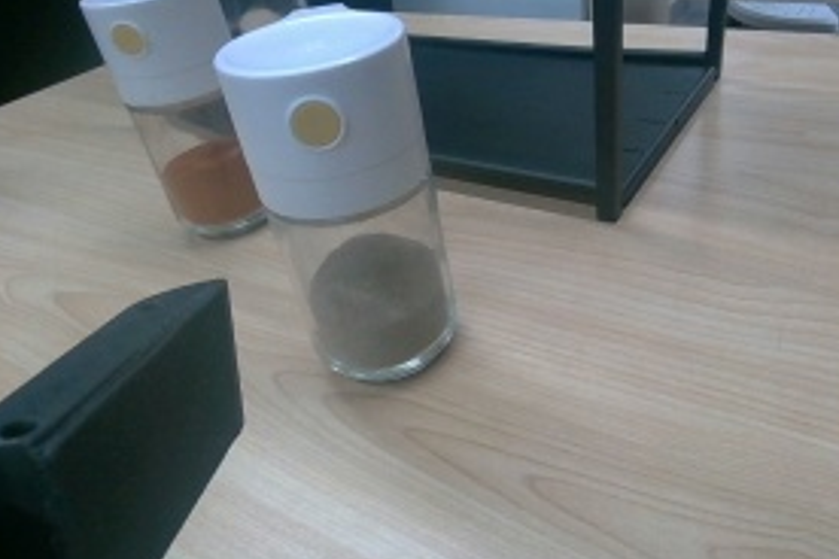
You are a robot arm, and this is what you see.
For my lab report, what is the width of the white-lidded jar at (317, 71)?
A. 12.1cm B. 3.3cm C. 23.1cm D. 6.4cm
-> D.
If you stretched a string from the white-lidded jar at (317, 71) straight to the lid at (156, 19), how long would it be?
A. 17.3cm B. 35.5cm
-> A.
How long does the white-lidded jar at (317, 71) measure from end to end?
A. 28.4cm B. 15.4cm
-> B.
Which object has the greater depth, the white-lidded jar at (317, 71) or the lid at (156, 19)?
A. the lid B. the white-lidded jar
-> A.
